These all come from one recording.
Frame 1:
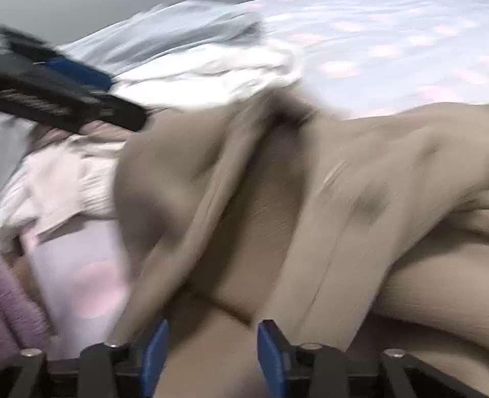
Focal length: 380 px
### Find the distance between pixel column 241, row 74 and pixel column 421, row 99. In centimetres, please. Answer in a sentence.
A string stretched from pixel column 241, row 74 to pixel column 421, row 99 would measure 33.6 cm.

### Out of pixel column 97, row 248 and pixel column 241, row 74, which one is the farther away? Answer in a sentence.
In terms of distance to the camera, between pixel column 97, row 248 and pixel column 241, row 74 the larger belongs to pixel column 241, row 74.

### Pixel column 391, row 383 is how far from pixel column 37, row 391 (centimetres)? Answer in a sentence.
The 3D distance between pixel column 37, row 391 and pixel column 391, row 383 comes to 7.7 cm.

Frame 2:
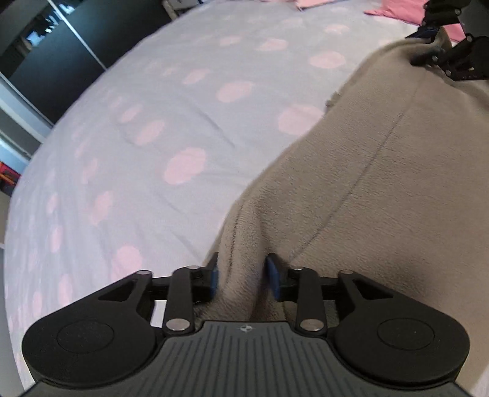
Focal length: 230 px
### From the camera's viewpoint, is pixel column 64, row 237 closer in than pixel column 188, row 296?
No.

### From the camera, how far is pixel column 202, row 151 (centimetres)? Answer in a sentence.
The distance between the camera and pixel column 202, row 151 comes out to 33.6 cm.

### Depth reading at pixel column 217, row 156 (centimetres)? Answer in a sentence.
The camera sees pixel column 217, row 156 at a depth of 32.2 cm.

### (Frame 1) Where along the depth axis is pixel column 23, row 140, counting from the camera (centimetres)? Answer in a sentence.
Pixel column 23, row 140 has a depth from the camera of 47.0 cm.

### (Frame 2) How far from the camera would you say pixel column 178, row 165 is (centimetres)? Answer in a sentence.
Pixel column 178, row 165 lies at roughly 33.9 cm from the camera.

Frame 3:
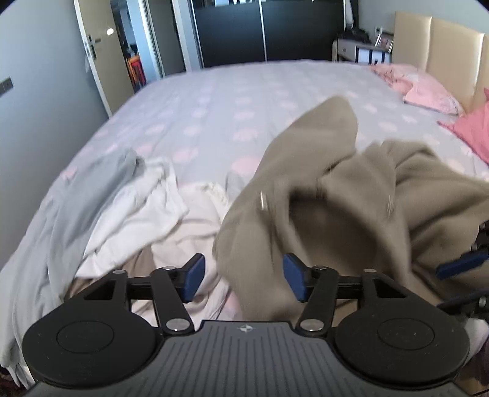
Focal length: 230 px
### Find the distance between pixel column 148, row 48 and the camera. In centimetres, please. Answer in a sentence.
The depth of pixel column 148, row 48 is 289.2 cm.

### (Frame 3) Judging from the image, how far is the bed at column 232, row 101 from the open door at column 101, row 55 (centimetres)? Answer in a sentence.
The estimated distance from the open door at column 101, row 55 to the bed at column 232, row 101 is 184.5 cm.

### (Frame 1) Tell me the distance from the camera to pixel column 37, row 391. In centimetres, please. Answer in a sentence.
The distance between the camera and pixel column 37, row 391 comes out to 6.6 cm.

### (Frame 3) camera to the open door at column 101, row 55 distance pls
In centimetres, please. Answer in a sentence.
Along the camera's viewing axis, the open door at column 101, row 55 is 153.0 cm out.

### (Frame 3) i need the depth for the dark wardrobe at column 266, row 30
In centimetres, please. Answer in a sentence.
Measured from the camera, the dark wardrobe at column 266, row 30 is 194.0 cm away.

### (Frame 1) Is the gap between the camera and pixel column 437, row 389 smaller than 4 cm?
No.

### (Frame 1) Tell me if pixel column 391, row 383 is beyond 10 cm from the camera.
No.

